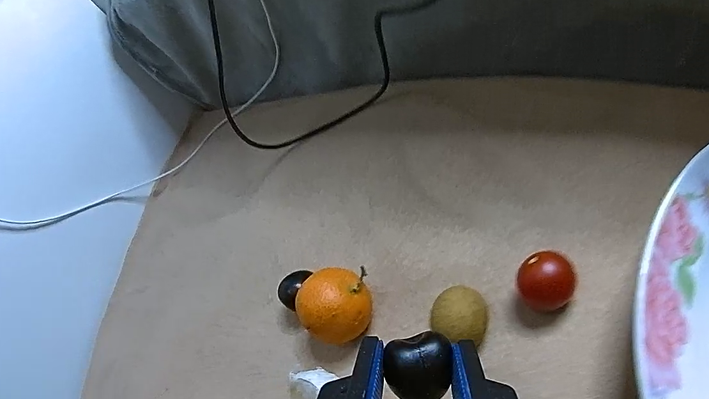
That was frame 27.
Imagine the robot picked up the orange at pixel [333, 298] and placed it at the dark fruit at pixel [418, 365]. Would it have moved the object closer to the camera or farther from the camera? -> Closer
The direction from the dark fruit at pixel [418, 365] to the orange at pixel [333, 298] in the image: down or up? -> Up
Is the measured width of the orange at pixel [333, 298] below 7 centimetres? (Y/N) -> Y
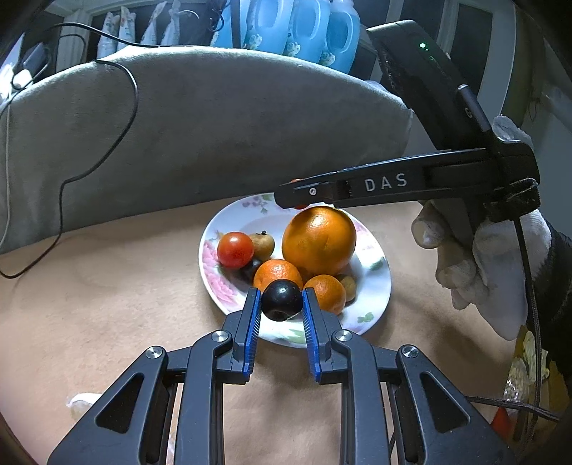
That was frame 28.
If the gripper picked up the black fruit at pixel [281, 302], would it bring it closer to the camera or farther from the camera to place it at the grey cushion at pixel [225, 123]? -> Farther
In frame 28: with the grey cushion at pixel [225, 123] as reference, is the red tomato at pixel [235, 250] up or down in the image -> Down
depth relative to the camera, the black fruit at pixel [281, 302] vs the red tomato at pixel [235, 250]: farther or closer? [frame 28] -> Closer
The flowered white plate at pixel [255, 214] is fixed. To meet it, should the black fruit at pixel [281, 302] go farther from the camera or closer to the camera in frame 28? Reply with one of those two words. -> Farther
